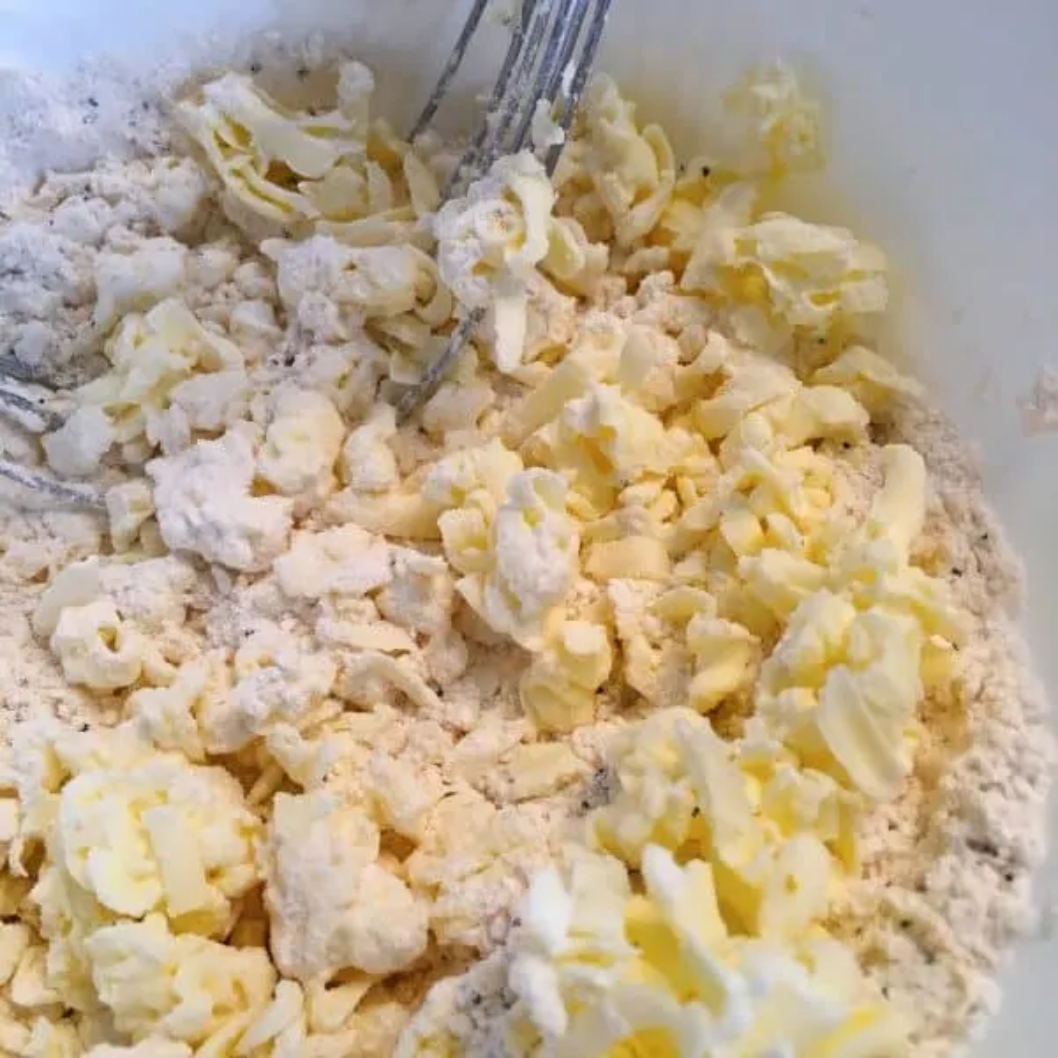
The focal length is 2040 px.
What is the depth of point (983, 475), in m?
0.28
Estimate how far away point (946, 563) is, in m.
0.28
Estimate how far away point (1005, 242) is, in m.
0.29
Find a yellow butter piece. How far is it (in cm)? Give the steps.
Location: (566, 676)
Opposite edges: (540, 727), (595, 625)
Size in pixels = √((595 - 540)² + (727 - 625)²) = 116 px
True size ≈ 1.6 cm
Distance = focal length · true size / size in pixels = 2040 · 1.6 / 116 = 28.1 cm
